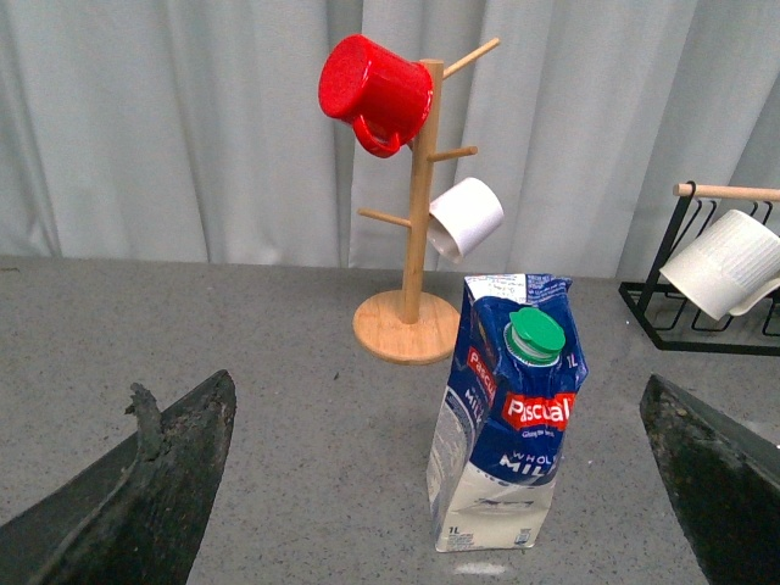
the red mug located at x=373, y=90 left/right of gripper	left
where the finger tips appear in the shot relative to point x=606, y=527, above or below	above
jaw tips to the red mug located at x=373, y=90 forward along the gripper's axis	322 mm
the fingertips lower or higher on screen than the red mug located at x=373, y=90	lower
